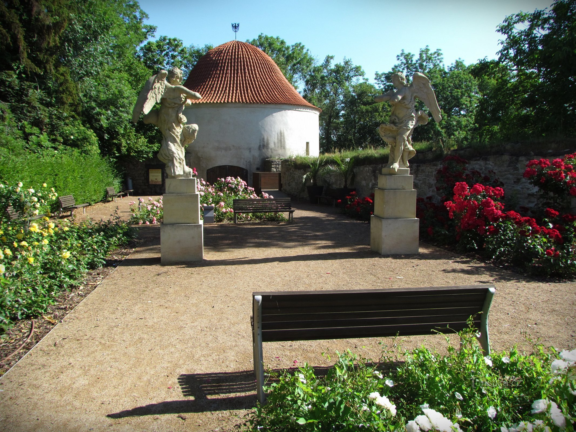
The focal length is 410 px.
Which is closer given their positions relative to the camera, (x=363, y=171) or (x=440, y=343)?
(x=440, y=343)

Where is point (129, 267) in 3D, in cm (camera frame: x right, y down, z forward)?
(-263, 85, 687)

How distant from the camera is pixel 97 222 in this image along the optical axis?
36.2 feet

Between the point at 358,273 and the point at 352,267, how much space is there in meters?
0.38

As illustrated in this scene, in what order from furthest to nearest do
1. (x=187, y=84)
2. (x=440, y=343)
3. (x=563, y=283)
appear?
1. (x=187, y=84)
2. (x=563, y=283)
3. (x=440, y=343)

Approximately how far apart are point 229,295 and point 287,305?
106 inches

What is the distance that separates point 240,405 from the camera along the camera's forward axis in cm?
291

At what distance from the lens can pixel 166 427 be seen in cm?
266

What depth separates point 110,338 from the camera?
158 inches

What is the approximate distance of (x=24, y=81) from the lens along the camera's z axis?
16125 millimetres

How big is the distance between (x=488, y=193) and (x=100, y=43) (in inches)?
746

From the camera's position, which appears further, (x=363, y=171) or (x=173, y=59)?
(x=173, y=59)

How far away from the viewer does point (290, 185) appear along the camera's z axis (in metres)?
22.0

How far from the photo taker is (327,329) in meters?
2.89

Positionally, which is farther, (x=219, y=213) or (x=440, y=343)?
(x=219, y=213)

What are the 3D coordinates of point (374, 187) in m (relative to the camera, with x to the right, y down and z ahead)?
(3.17, -1.05, 15.19)

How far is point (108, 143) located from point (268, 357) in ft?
68.9

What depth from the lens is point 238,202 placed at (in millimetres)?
11625

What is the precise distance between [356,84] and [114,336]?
4156cm

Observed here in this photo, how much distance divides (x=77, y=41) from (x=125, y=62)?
6723 millimetres

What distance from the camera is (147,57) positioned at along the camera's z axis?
31.3 meters

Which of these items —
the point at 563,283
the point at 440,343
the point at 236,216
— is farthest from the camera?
the point at 236,216

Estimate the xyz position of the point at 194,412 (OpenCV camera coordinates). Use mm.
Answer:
(-634, 1341, 2822)
